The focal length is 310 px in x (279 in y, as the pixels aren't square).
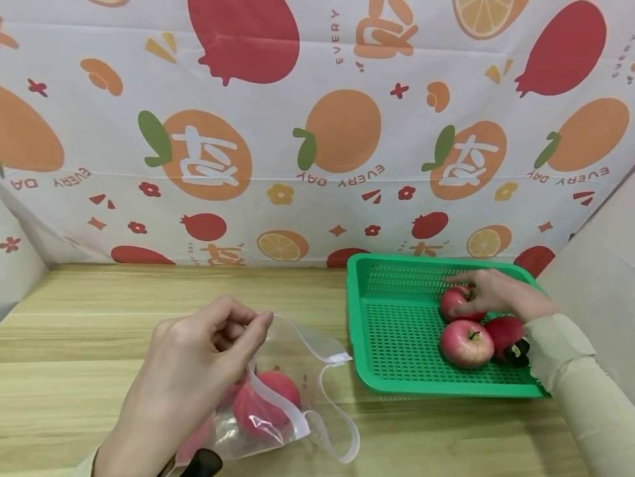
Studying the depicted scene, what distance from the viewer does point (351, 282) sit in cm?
51.1

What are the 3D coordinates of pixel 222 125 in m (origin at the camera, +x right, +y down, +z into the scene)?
(-0.126, -0.167, 0.420)

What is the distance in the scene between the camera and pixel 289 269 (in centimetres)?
66.1

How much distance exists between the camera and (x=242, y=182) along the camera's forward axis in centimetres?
48.7

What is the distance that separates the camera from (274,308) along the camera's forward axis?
1.825ft

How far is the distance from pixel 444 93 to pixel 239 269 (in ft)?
1.618

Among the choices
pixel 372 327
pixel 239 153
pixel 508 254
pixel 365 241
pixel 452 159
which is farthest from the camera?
pixel 508 254

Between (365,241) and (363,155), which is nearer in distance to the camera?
(363,155)

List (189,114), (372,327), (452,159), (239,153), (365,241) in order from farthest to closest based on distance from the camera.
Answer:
(365,241) > (372,327) > (452,159) > (239,153) > (189,114)

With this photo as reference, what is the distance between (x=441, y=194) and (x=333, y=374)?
15.09 inches

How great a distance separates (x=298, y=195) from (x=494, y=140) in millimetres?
332

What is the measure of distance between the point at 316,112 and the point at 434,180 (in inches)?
9.51

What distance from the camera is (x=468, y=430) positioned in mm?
441

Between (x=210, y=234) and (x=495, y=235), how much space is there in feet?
1.905

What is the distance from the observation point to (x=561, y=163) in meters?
0.534

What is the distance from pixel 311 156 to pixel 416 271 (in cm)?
31.1

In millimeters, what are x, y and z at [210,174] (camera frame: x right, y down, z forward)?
(-160, -106, 474)

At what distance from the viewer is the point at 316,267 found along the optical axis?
0.673m

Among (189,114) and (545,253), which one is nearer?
(189,114)

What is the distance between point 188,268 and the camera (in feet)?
2.062

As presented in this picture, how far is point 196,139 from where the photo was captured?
0.434 meters

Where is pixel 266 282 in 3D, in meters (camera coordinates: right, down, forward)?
(-0.098, 0.095, 0.612)

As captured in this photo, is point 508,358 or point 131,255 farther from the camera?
point 131,255
